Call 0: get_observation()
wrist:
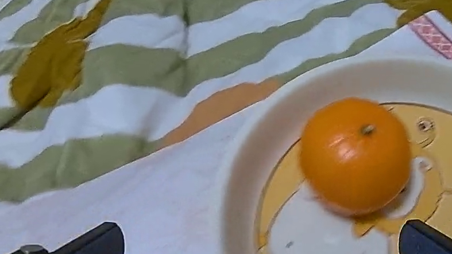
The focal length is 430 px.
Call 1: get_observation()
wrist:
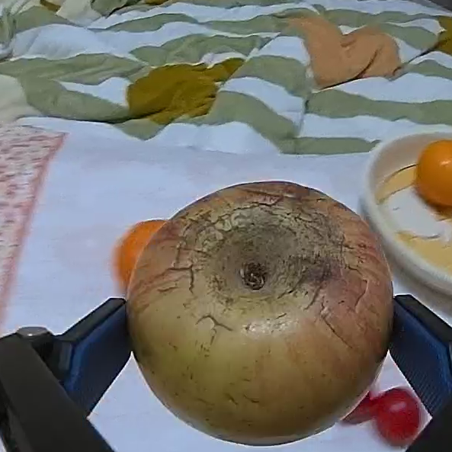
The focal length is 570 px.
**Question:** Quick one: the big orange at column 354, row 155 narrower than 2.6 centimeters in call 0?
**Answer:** no

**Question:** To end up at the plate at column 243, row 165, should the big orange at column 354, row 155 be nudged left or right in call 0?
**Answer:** left

